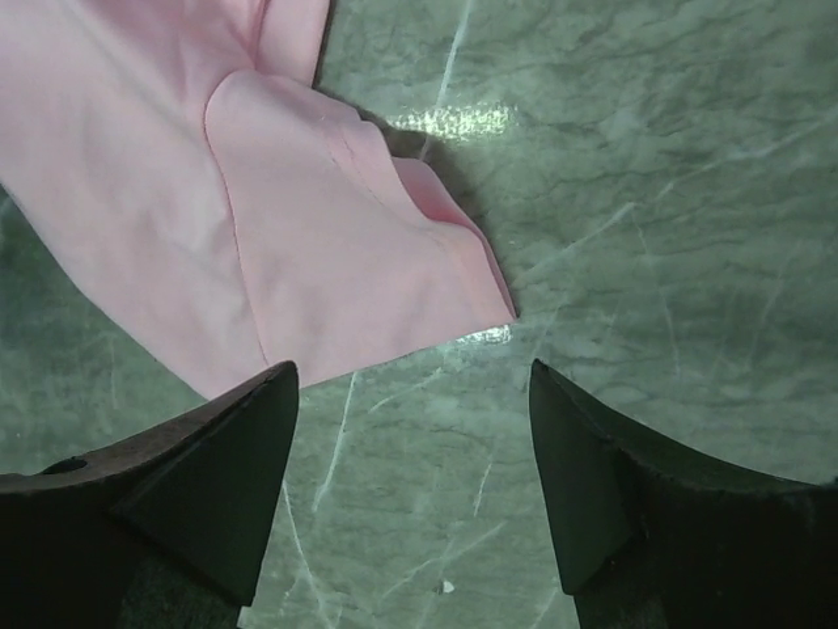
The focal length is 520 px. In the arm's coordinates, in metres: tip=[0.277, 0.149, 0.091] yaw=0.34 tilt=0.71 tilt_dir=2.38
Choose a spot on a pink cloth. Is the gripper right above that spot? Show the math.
Pink cloth: at (223, 206)
Where the gripper would land: (484, 312)
Offset right in the picture ≈ -0.116 m
Offset up in the picture ≈ 0.043 m
Picture right, in the arm's axes = (cos(yaw), sin(yaw)) = (cos(0.34), sin(0.34)) = (0.943, 0.333)
Picture up, in the arm's axes = (-sin(yaw), cos(yaw)) = (-0.333, 0.943)
Move = offset right · picture right + offset up · picture up = -0.116 · (0.943, 0.333) + 0.043 · (-0.333, 0.943) = (-0.124, 0.002) m
New position = tip + move = (0.277, 0.149) + (-0.124, 0.002) = (0.153, 0.151) m
Length of the move = √((-0.124)² + 0.002²) = 0.124 m
Lined up (within 0.02 m)? 0.124 ≥ 0.02, so no
